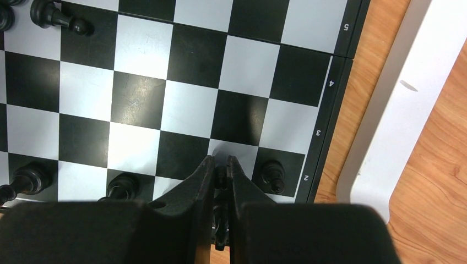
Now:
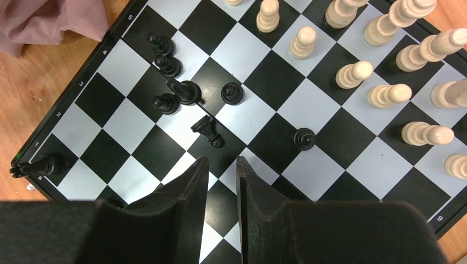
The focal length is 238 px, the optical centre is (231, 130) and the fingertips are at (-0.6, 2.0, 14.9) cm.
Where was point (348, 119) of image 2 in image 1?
out of view
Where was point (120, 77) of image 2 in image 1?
out of view
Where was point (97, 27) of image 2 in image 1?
out of view
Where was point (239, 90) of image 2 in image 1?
out of view
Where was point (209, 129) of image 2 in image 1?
[56, 13]
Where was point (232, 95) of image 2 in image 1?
out of view
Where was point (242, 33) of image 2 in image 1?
out of view
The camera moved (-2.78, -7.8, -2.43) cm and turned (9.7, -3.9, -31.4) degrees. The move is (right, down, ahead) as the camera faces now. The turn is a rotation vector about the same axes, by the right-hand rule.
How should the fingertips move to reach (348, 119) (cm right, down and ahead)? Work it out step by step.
Match in image 1: out of view, so can't triangulate
Depth ≈ 16.4 cm
Right of the camera = (x - centre x) · depth / focal length = (348 - 231) · 16.4 / 238 = 8.1 cm
Down from the camera = (y - centre y) · depth / focal length = (119 - 130) · 16.4 / 238 = -0.8 cm
From the fingertips = (right, down, depth) - fingertips = (8.1, -0.8, 16.4) - (-0.6, 2.0, 14.9) = (8.7, -2.8, 1.5) cm
If I closed now, would that point be between the fingertips? no
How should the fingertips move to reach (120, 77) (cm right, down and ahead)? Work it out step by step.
Match in image 1: out of view, so can't triangulate
Depth ≈ 18.3 cm
Right of the camera = (x - centre x) · depth / focal length = (120 - 231) · 18.3 / 238 = -8.5 cm
Down from the camera = (y - centre y) · depth / focal length = (77 - 130) · 18.3 / 238 = -4.1 cm
From the fingertips = (right, down, depth) - fingertips = (-8.5, -4.1, 18.3) - (-0.6, 2.0, 14.9) = (-7.9, -6.1, 3.4) cm
If I closed now, would that point be between the fingertips? no
